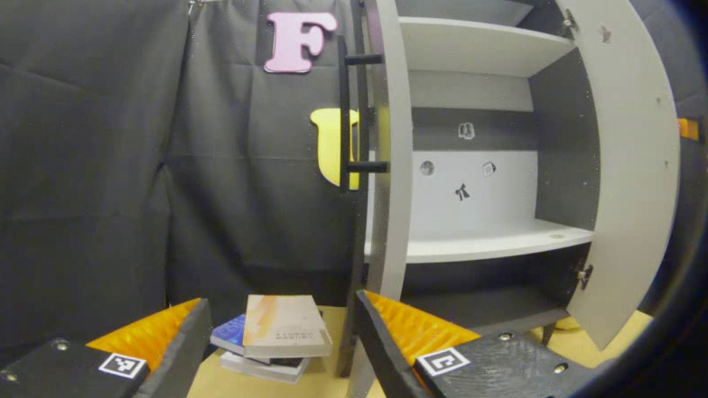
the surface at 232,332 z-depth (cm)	61.1
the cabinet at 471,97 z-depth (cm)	71.4
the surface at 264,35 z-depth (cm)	92.9
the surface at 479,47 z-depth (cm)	53.9
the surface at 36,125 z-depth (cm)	33.1
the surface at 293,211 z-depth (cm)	93.7
